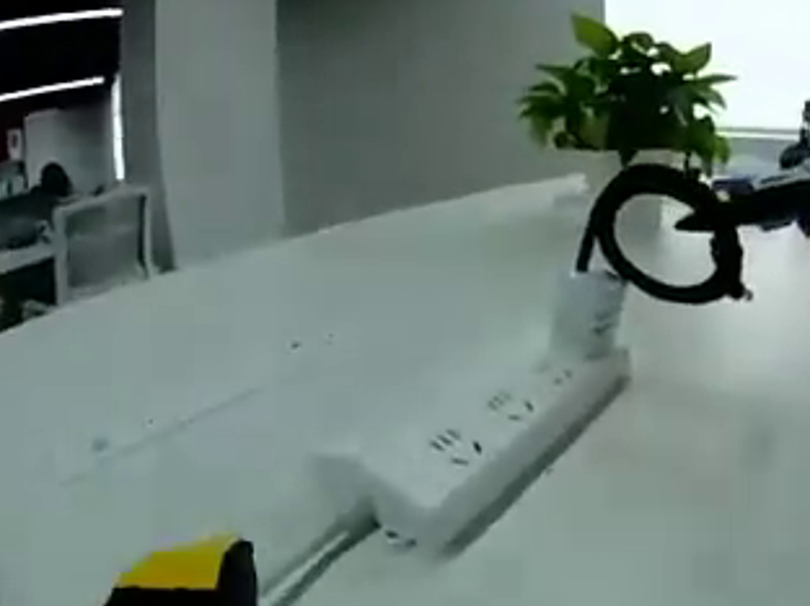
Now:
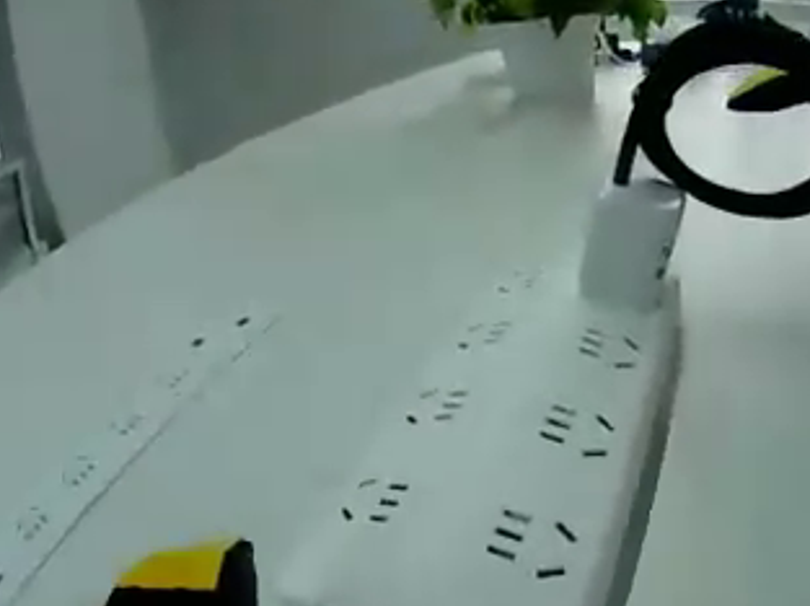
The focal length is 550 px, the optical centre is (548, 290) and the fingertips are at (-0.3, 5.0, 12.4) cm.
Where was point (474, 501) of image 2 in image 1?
[433, 422]
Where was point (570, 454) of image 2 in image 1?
[500, 415]
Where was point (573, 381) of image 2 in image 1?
[519, 382]
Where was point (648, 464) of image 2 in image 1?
[556, 443]
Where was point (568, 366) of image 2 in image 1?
[520, 375]
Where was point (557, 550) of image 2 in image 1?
[469, 453]
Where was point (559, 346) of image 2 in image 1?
[520, 364]
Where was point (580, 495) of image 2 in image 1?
[495, 434]
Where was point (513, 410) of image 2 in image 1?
[475, 389]
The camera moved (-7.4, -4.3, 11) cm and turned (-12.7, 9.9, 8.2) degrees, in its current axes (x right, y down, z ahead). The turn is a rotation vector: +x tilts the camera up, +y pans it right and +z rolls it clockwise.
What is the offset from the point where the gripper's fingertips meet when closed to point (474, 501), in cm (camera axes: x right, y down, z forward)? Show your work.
Same point in image 1: (433, 422)
Lens distortion: small
Without the rotation = (433, 422) rotated by (12.7, -9.9, -8.2) degrees = (347, 323)
Shift in y = 323 - 501 = -178 px
Pixels from centre = 323 - 290 = 33 px
Depth = (focal length * move down - pixels from centre * move ahead) / shift = (550 * (-4.3) - 33 * 11) / (-178) = (-2365 - 363) / (-178) = -2728 / (-178) = 15.3 cm
Right of the camera ~ -2.2 cm
Down from the camera ~ 6.2 cm
From the fingertips = (right, down, depth) - fingertips = (-2.2, 6.2, 15.3) - (-0.3, 5.0, 12.4) = (-1.9, 1.2, 2.9) cm
Between the fingers? no
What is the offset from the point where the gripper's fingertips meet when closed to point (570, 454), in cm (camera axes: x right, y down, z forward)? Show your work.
Same point in image 1: (500, 415)
Lens distortion: small
Without the rotation = (500, 415) rotated by (12.7, -9.9, -8.2) degrees = (414, 305)
Shift in x = 414 - 570 = -156 px
Pixels from centre = 414 - 548 = -134 px
Depth = (focal length * move right - pixels from centre * move ahead) / shift = (550 * (-7.4) - (-134) * 11) / (-156) = (-4070 - (-1474)) / (-156) = -2596 / (-156) = 16.6 cm
Right of the camera ~ 0.7 cm
Down from the camera ~ 5.2 cm
From the fingertips = (right, down, depth) - fingertips = (0.7, 5.2, 16.6) - (-0.3, 5.0, 12.4) = (1.0, 0.2, 4.2) cm
Between the fingers? no
